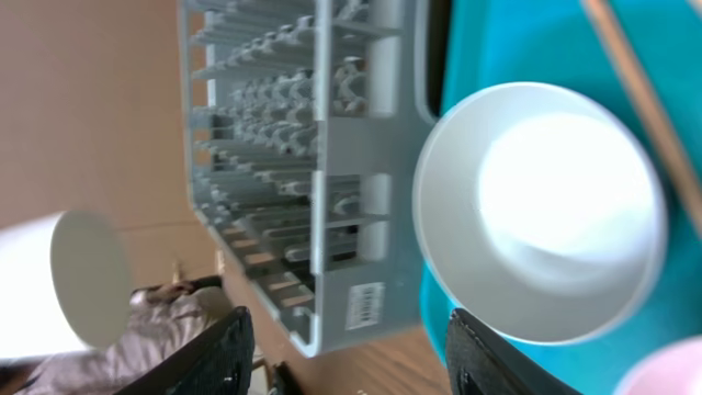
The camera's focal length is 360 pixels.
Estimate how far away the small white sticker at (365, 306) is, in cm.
26.2
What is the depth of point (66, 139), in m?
0.696
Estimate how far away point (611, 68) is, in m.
0.167
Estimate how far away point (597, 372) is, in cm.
18.4
